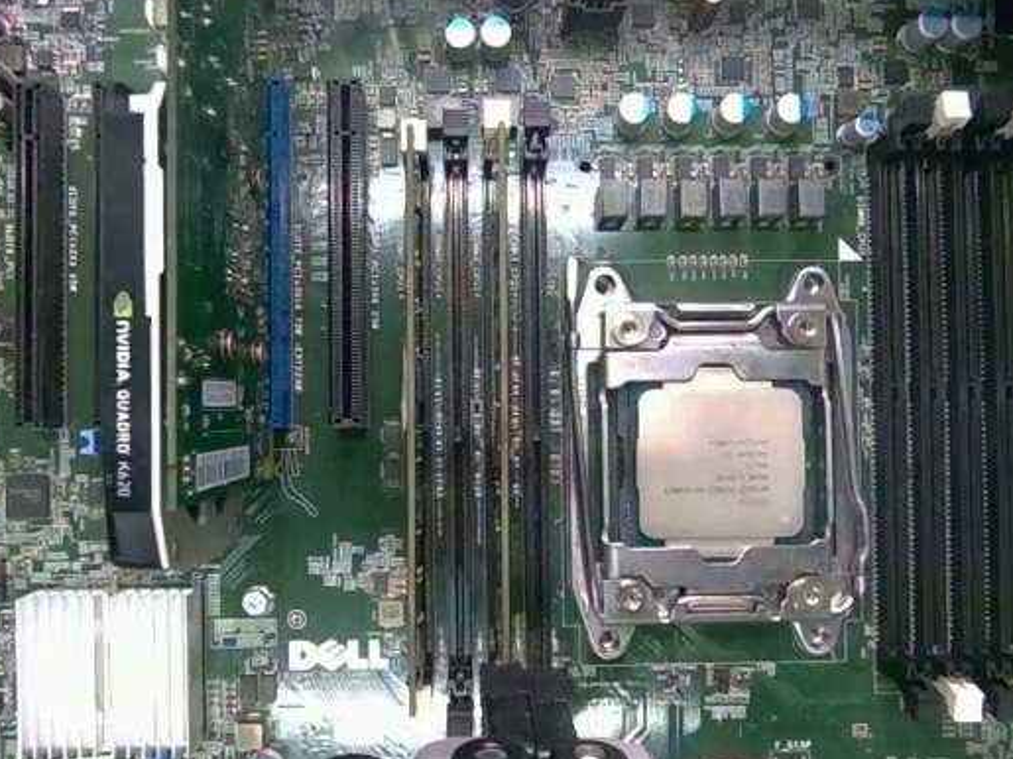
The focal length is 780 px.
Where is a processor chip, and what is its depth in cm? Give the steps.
Position in the image: (720, 451)
Edge pixels: (720, 370), (720, 539)
Size in the image = 539 - 370 = 169 px
Physical size ~ 4.4 cm
Distance = focal length * physical size / size in the image = 780 * 4.4 / 169 = 20.3 cm
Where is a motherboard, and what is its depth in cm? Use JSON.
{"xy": [370, 311], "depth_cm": 20.7}
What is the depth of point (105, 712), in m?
0.196
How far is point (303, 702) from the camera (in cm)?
20.6
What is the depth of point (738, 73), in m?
0.209
